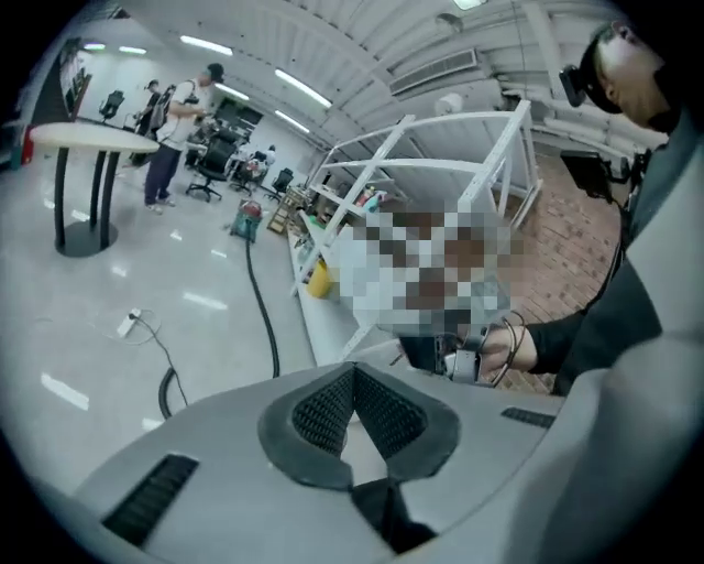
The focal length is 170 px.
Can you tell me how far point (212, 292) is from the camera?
3.377 feet

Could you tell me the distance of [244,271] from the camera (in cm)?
145.2

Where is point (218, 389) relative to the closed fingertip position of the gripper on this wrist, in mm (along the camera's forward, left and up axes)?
(493, 668, -484)

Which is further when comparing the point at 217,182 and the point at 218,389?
the point at 217,182

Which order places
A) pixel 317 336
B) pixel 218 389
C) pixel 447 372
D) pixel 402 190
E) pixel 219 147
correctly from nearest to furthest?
1. pixel 447 372
2. pixel 218 389
3. pixel 317 336
4. pixel 402 190
5. pixel 219 147

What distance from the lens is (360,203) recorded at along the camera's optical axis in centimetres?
125.3

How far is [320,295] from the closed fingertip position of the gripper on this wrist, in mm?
1421

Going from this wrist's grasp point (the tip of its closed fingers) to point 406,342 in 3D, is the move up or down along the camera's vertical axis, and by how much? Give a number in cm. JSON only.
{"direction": "down", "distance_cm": 3.5}

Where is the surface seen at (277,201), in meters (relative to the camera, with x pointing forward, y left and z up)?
(5.239, 2.612, 2.766)

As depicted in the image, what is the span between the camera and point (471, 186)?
0.531 metres

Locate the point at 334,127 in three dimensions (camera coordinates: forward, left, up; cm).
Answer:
(375.1, 50.2, 434.1)

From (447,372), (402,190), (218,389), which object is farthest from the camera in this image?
(402,190)

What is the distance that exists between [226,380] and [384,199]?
1.491m

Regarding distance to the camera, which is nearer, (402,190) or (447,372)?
(447,372)

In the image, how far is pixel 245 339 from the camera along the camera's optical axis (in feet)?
3.072

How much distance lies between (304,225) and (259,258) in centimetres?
127.6

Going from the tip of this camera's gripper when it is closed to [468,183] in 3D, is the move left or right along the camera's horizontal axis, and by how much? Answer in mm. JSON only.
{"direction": "right", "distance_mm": 576}

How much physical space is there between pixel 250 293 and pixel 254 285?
0.119 m

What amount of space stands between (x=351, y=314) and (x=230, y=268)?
1243 millimetres

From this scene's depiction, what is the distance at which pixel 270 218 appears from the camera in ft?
10.533

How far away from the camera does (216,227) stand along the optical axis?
66.90 inches

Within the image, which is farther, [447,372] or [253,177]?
[253,177]

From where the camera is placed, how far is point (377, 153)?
1207 mm

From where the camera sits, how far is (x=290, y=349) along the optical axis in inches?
43.76

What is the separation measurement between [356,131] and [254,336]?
4852mm

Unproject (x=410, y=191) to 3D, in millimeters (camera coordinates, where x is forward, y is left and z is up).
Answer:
(1348, -519, 796)

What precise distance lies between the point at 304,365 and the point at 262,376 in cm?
31.2
